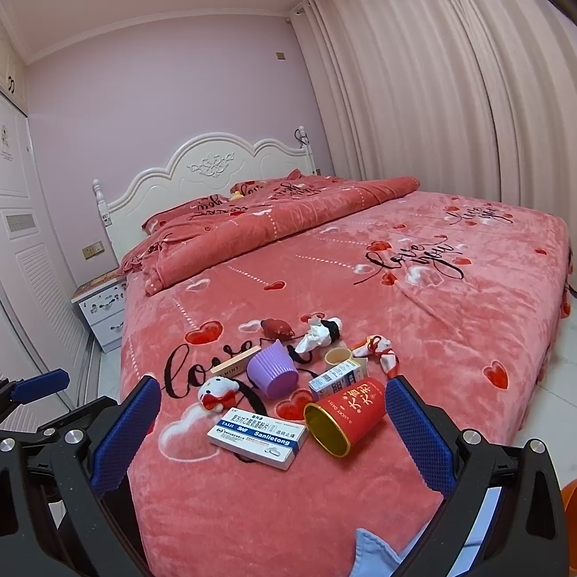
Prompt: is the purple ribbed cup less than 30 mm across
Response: No

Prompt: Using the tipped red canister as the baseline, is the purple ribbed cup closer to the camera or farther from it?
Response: farther

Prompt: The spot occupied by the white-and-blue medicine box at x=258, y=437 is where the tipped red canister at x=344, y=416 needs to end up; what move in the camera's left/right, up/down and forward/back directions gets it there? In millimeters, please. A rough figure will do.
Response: 87 left / 45 down / 45 forward

